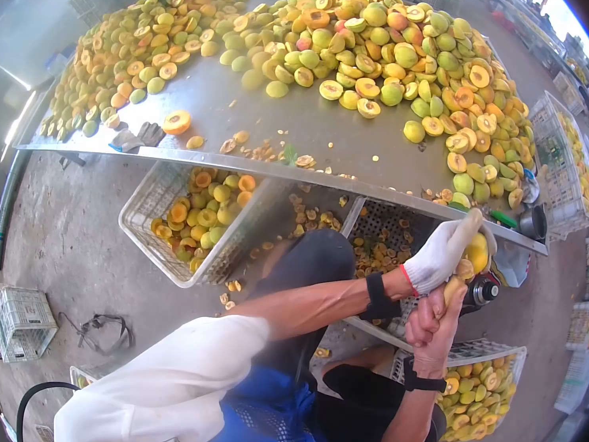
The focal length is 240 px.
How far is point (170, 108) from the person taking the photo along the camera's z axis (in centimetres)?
59.4

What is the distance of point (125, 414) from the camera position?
86mm

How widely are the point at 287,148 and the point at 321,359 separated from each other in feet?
2.342

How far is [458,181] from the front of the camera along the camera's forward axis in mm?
488

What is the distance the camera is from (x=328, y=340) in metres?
0.803

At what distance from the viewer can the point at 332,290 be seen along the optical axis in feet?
1.025

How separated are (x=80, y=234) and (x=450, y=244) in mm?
1505

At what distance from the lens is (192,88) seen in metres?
0.611

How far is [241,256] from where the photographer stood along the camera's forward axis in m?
0.845

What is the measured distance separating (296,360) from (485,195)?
1.990 ft

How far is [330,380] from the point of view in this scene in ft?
2.299

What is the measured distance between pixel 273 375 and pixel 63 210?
152.6 centimetres

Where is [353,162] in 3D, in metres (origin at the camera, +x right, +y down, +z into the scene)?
(0.130, -0.130, 0.516)

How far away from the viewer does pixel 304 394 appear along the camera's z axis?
0.383 meters

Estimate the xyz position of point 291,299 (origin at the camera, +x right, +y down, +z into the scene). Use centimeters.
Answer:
(-0.2, 10.8, 32.5)

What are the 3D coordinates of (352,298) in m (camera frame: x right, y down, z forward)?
(0.078, 0.102, 0.305)
